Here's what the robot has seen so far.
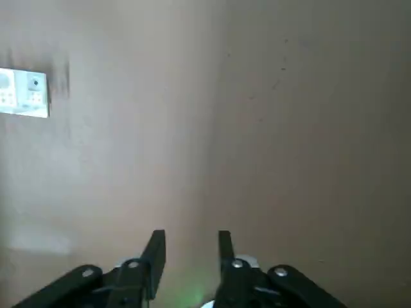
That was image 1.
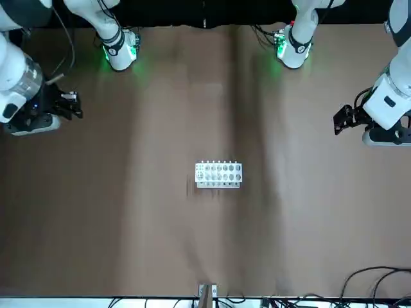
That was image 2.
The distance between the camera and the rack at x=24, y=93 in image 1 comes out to 559 mm.
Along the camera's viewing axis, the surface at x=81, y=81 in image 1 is 556 mm out.
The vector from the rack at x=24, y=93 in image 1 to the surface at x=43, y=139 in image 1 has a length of 111 mm.
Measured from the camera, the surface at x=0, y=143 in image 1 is 604 mm away.
